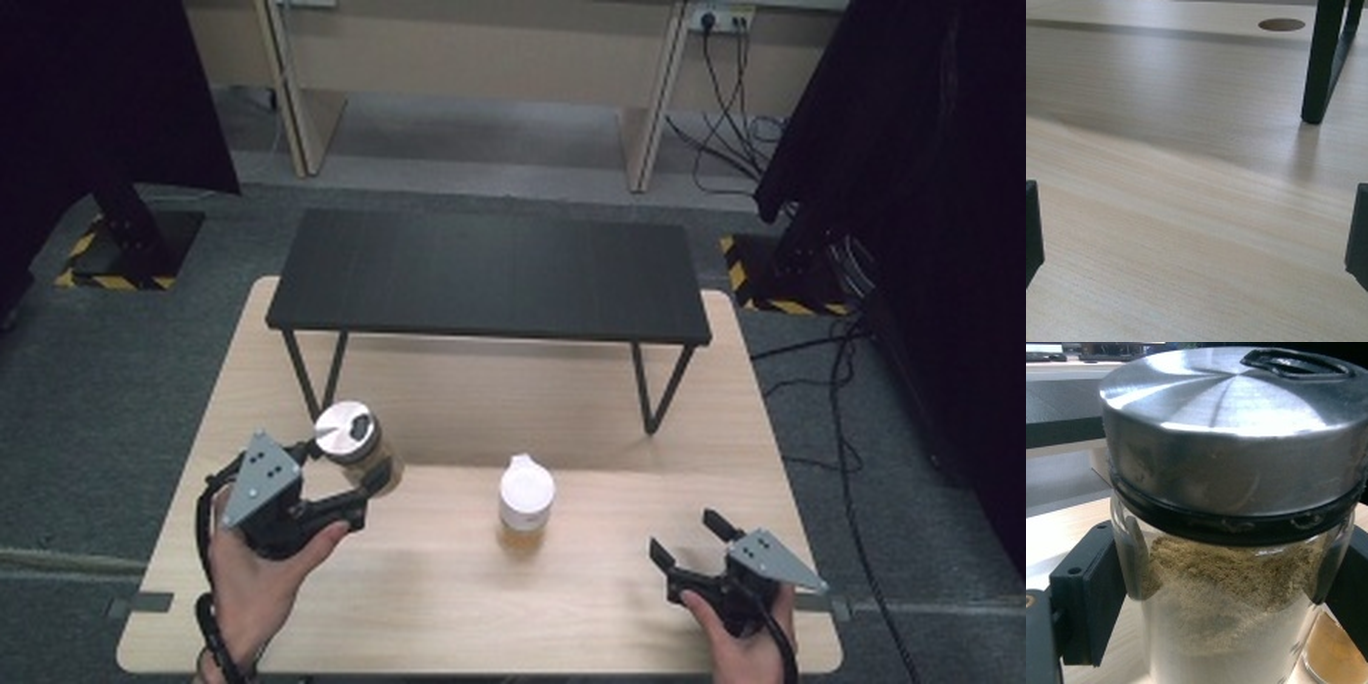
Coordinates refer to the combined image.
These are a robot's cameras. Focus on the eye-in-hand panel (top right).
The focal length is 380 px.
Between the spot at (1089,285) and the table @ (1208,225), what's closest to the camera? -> The spot at (1089,285).
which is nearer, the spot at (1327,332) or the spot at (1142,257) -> The spot at (1327,332).
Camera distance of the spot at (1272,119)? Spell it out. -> Thirty-one centimetres.
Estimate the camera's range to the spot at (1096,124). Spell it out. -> Thirty-one centimetres.
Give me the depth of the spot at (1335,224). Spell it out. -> Twenty-one centimetres.
